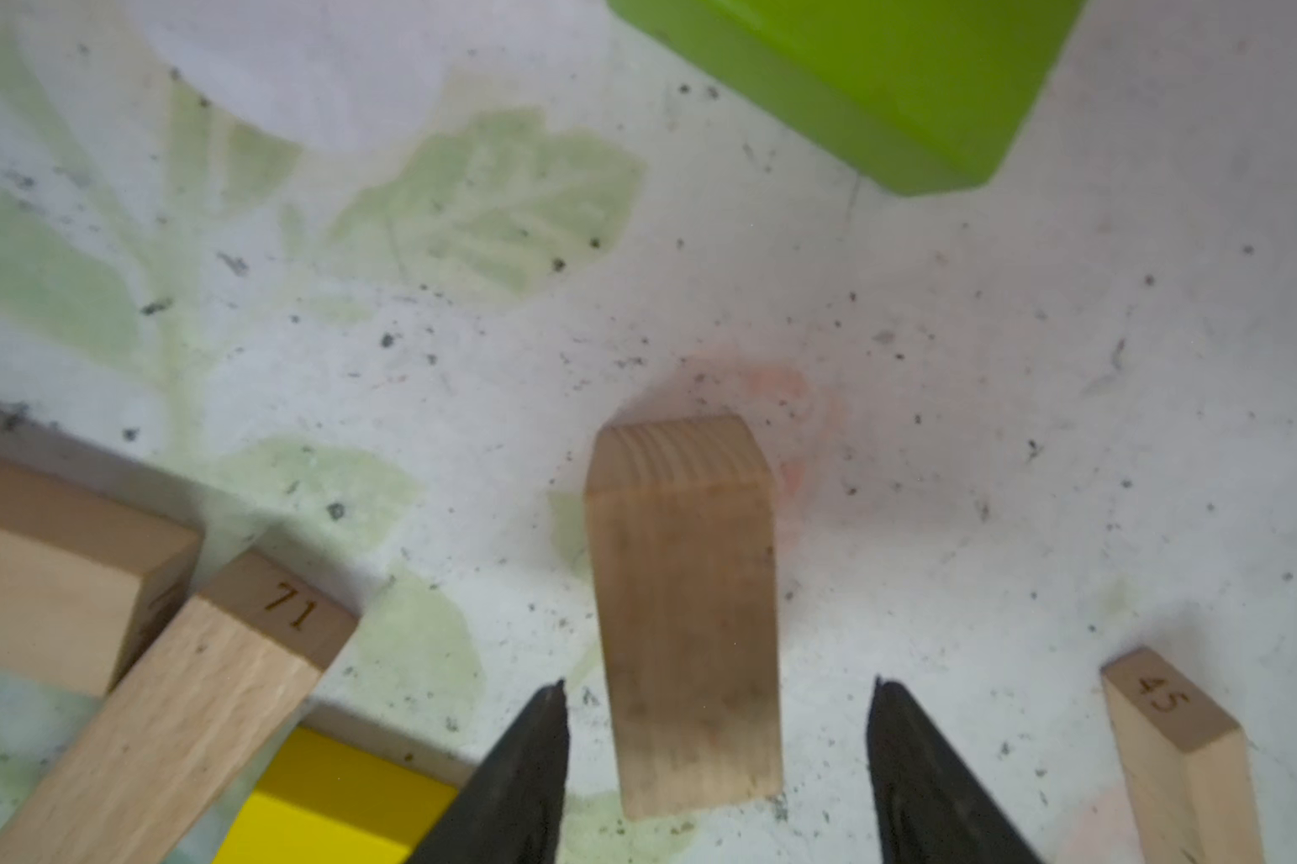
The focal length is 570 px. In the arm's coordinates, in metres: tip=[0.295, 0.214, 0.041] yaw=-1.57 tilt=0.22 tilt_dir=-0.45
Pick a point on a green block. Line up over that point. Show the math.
Green block: pixel (845, 7)
Spot straight below the gripper: (710, 688)
Gap right in the picture ≈ 0.018 m
Gap up in the picture ≈ 0.099 m
Picture right, in the arm's axes = (cos(yaw), sin(yaw)) = (cos(-1.57), sin(-1.57)) = (0.001, -1.000)
Picture up, in the arm's axes = (-sin(yaw), cos(yaw)) = (1.000, 0.001)
Move = gap right × picture right + gap up × picture up = 0.018 × (0.001, -1.000) + 0.099 × (1.000, 0.001) = (0.099, -0.018) m
Goal = tip + move = (0.295, 0.214) + (0.099, -0.018) = (0.394, 0.196) m
Length of the move = √(0.099² + (-0.018)²) = 0.101 m
Lined up before moving (within 0.02 m)? 0.101 ≥ 0.02, so no
